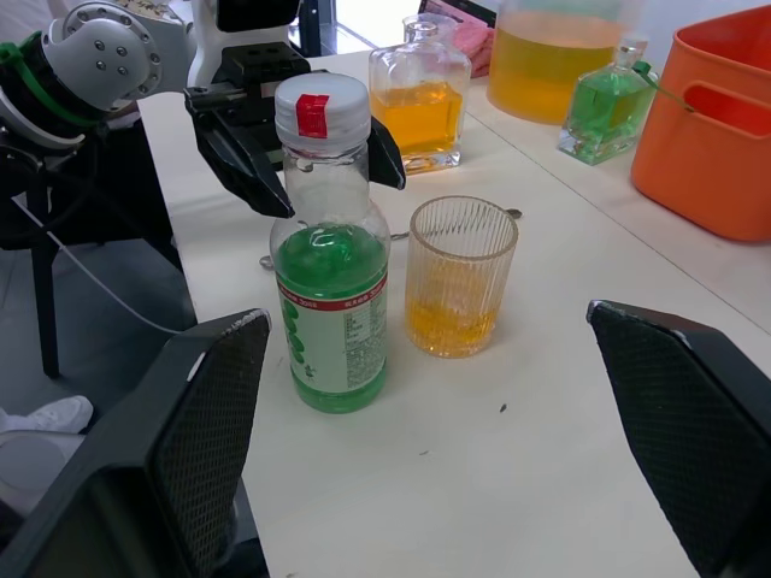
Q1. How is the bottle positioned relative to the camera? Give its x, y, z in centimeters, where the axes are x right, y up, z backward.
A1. (-2.5, 1.6, -21.9)

